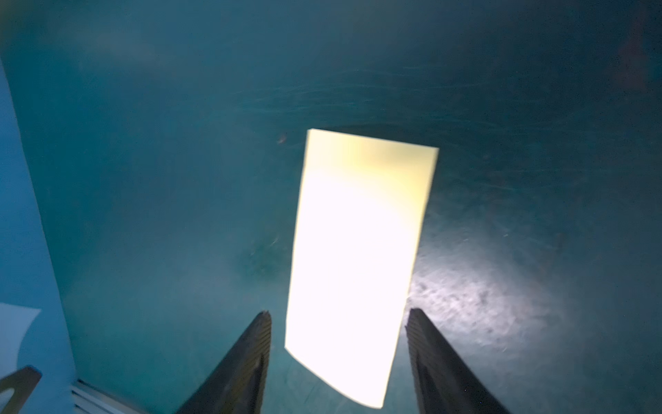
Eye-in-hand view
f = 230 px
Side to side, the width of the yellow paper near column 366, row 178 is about 9.7 cm.
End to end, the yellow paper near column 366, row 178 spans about 20.2 cm.
